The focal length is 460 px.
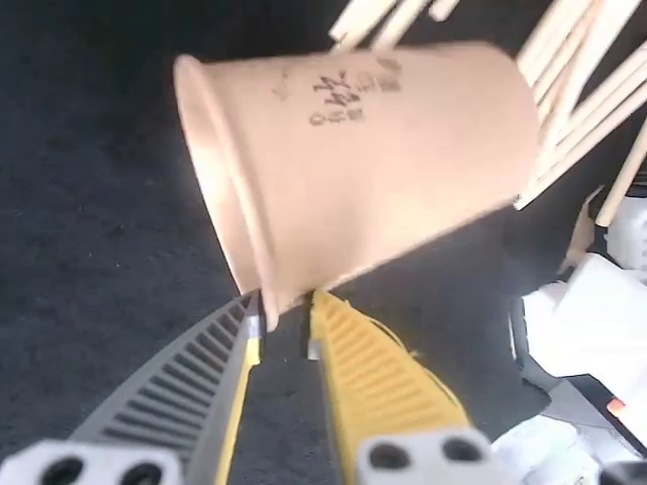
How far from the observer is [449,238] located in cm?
19.6

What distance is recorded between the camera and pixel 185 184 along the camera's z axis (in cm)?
15.8

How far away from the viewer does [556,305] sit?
21.7 centimetres

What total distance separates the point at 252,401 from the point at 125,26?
0.524ft

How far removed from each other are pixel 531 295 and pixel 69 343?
0.205 meters

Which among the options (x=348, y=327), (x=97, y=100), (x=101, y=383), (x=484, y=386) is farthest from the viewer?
(x=484, y=386)

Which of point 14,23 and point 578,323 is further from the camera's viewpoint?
point 578,323

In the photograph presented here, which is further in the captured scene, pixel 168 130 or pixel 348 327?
pixel 168 130

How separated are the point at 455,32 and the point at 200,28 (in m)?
0.083

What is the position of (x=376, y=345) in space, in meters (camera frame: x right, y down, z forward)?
(0.015, 0.025, 0.107)

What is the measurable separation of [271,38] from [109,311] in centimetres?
11.5

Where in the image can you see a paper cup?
(374, 162)

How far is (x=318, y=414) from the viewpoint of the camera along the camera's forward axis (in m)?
0.225

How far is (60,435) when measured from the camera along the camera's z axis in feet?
0.662

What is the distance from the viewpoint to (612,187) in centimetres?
20.8

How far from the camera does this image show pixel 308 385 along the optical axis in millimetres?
213

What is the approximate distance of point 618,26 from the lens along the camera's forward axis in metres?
0.161

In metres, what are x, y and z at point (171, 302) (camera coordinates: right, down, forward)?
(-0.055, 0.026, 0.179)
